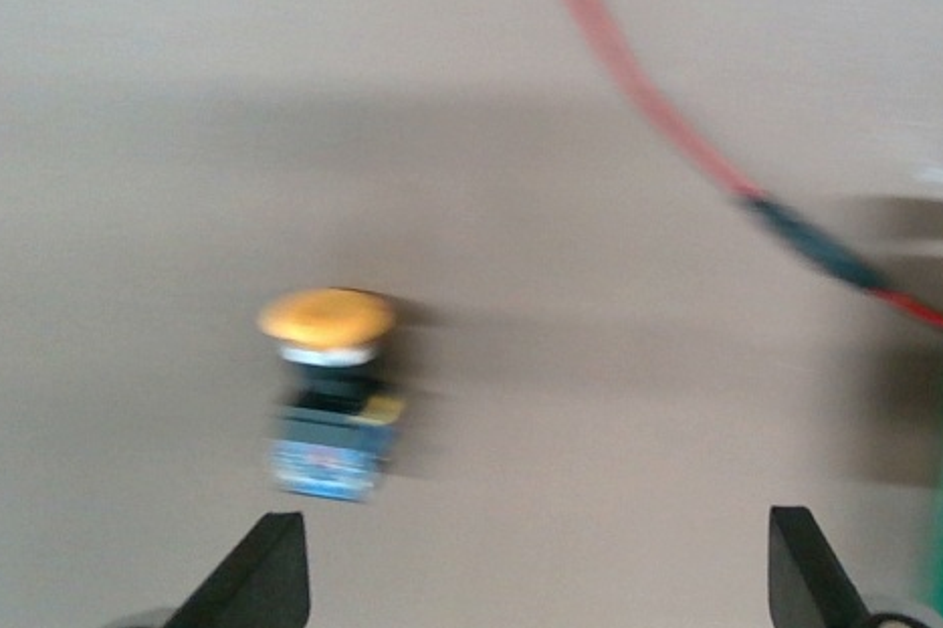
In image space, the end effector points at the yellow-capped button located at (313, 318) after moving up.
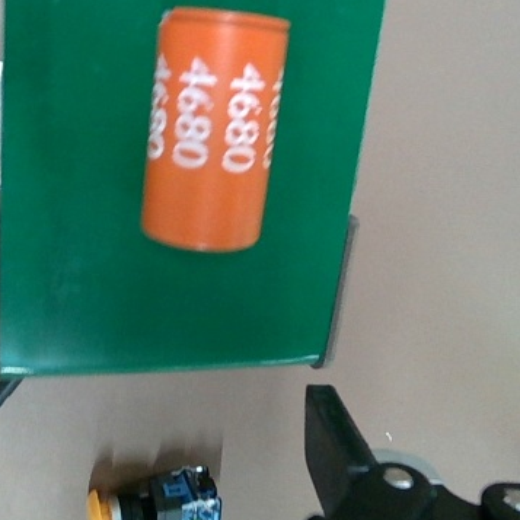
In image space, the end effector points at the orange cylinder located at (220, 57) after moving up.
